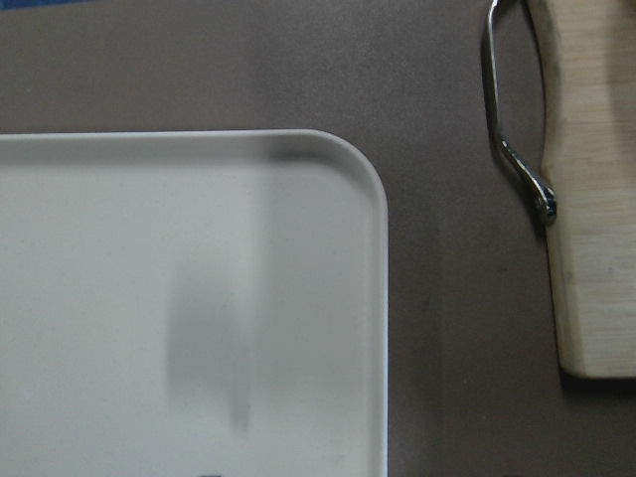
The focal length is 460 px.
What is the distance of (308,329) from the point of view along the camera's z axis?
0.183 metres

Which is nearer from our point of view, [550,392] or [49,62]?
[550,392]

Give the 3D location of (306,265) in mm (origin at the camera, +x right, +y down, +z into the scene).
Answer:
(-5, 12, 186)

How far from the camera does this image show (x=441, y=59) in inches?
7.44

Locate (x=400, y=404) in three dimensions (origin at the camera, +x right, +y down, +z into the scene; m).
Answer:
(0.031, 0.064, 0.175)

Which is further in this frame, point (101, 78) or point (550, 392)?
point (101, 78)

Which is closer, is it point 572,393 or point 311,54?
point 572,393

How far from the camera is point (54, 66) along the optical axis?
21.0 centimetres

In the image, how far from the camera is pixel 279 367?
0.597ft

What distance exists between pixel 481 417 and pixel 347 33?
0.536 feet

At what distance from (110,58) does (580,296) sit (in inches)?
8.57

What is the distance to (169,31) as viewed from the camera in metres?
0.205

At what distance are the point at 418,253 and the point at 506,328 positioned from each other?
4.3cm

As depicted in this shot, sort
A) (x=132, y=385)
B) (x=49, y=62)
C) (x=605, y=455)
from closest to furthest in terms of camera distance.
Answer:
(x=605, y=455), (x=132, y=385), (x=49, y=62)

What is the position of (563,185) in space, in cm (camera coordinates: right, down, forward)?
(9.1, -1.9, 17.0)

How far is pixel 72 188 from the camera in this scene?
20.1 cm

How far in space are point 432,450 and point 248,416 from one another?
71 mm

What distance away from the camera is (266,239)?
0.618 feet

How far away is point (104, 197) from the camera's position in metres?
0.198

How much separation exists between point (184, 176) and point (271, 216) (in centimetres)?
4.2

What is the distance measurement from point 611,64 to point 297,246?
138 millimetres

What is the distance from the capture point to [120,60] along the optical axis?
0.206 meters

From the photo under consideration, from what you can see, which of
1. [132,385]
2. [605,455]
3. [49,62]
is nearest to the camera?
[605,455]
